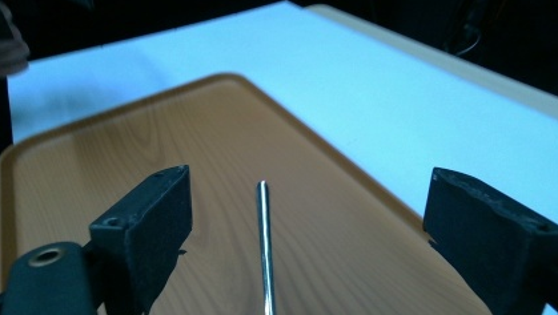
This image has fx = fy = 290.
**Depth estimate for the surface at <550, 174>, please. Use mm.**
Roughly 264 millimeters.

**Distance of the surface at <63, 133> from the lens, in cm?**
Roughly 32 centimeters.

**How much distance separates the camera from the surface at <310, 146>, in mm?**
Roughly 293 millimeters.

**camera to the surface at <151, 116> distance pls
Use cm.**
Roughly 34 centimeters.

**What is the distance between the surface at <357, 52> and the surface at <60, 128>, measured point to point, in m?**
Roughly 0.41 meters.

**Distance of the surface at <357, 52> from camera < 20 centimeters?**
No.

